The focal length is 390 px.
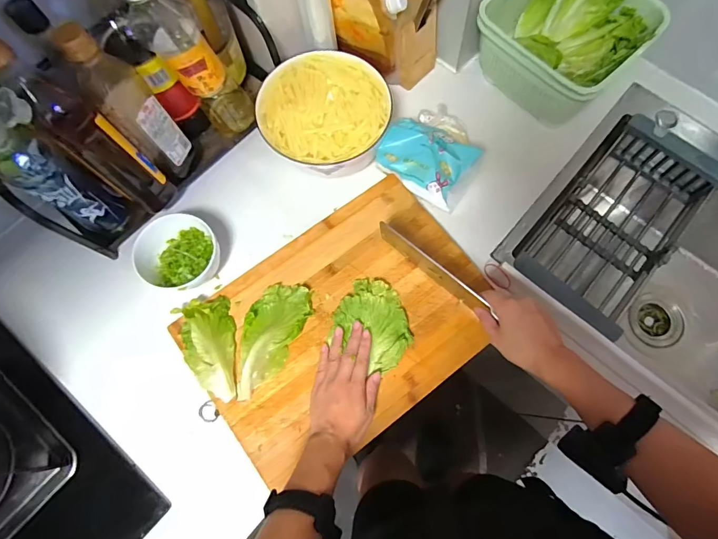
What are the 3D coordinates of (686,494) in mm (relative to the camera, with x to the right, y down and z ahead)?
(274, 188, 297)

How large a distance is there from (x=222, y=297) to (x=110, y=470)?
0.271 m

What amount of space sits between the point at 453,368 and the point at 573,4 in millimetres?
595

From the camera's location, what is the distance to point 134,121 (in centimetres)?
56.0

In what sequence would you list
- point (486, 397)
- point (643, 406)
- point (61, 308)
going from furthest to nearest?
point (486, 397), point (61, 308), point (643, 406)

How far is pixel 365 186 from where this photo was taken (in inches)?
26.00

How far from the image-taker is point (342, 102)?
0.605m

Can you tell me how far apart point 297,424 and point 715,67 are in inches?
39.12

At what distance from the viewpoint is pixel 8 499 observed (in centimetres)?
53.8

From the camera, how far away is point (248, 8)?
1.925 ft

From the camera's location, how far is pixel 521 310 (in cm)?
44.3

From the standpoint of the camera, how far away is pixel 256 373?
54.5cm

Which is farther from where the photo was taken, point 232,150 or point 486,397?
point 486,397

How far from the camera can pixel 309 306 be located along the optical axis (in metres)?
0.584

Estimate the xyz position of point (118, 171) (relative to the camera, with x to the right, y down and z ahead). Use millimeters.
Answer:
(-317, -128, 570)

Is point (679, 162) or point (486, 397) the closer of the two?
point (679, 162)

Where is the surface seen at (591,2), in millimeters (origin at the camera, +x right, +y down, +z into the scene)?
(365, -414, 603)

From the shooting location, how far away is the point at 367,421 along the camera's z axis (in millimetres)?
501

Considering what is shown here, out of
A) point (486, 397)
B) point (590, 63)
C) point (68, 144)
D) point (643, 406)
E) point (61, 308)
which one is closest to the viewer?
point (643, 406)

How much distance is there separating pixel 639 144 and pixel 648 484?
63.1 cm

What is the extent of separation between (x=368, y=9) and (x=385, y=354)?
0.495 metres

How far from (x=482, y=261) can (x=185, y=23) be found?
0.515 metres

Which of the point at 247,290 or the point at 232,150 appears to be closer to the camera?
the point at 247,290
